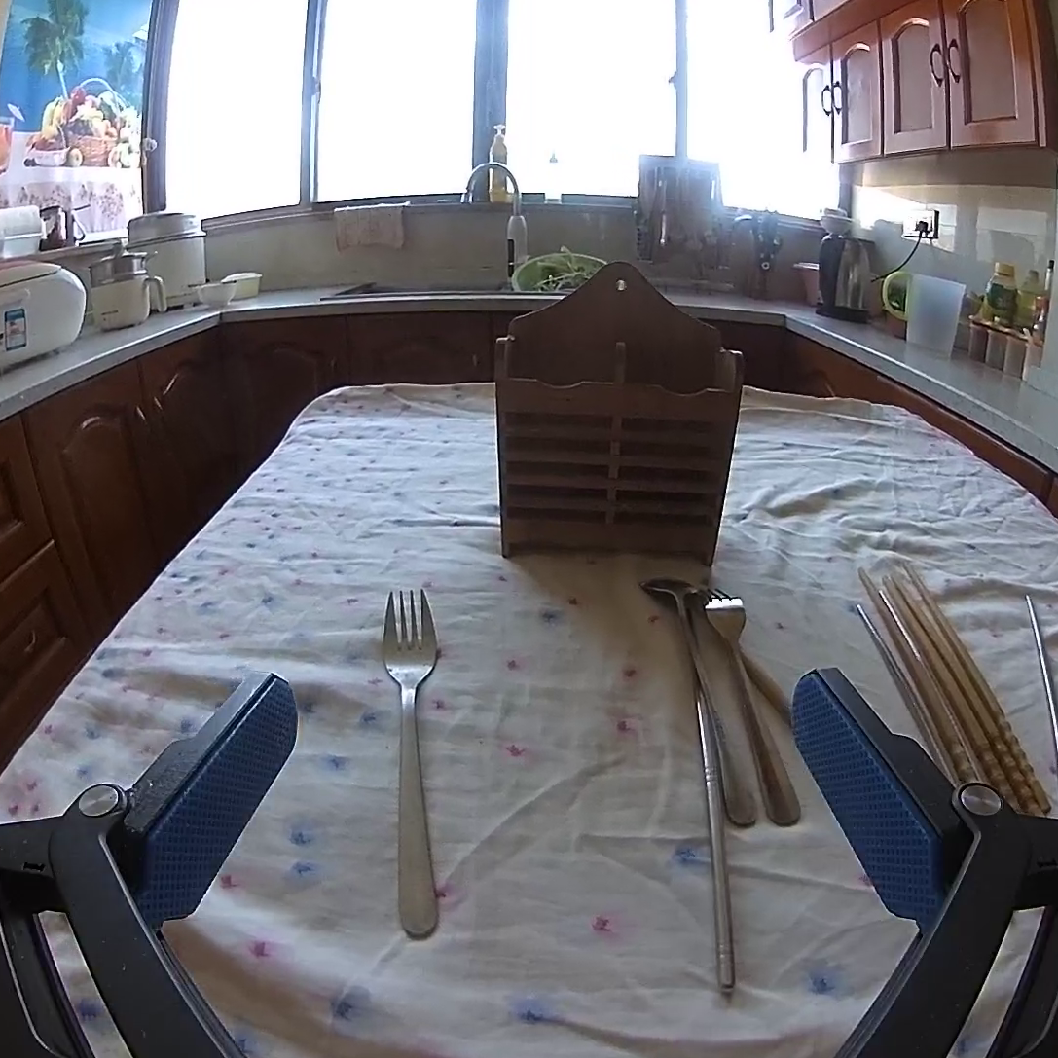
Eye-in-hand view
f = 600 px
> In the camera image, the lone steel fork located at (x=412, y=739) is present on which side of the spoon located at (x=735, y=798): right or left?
left
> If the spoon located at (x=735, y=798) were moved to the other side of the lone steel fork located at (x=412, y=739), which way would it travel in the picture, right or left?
left
